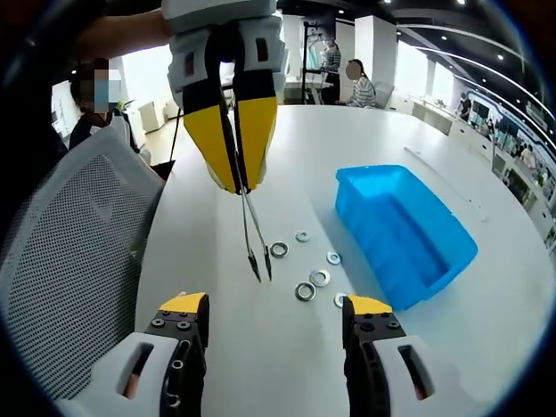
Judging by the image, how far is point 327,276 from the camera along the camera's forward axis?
0.17 metres

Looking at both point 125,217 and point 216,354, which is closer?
point 216,354

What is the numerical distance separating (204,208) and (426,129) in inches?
37.79

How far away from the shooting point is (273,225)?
218 mm

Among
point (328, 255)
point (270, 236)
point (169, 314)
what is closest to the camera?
point (169, 314)

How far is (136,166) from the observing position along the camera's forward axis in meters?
0.24

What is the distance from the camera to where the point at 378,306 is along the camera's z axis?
74 millimetres

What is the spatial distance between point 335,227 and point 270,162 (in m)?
0.18

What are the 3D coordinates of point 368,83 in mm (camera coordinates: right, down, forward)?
(994, -1388, 1564)

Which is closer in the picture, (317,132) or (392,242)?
(392,242)

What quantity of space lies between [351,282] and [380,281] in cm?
2.9

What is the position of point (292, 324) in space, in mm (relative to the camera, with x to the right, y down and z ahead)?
(12, 96, 134)

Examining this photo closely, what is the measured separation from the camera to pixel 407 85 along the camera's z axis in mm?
3046

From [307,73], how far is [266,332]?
2264mm

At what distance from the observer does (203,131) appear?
82 millimetres

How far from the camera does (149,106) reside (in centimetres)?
269.3

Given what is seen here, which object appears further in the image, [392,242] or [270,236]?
[270,236]

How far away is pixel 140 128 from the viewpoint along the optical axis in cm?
248.7

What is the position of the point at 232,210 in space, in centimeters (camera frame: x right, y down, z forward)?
(-5.9, 0.3, 23.8)

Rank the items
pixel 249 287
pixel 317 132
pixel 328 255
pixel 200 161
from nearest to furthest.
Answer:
1. pixel 249 287
2. pixel 328 255
3. pixel 200 161
4. pixel 317 132

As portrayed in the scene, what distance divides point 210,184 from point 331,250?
8.05 inches

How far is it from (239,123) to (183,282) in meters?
0.16

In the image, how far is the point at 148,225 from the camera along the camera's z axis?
0.795 feet
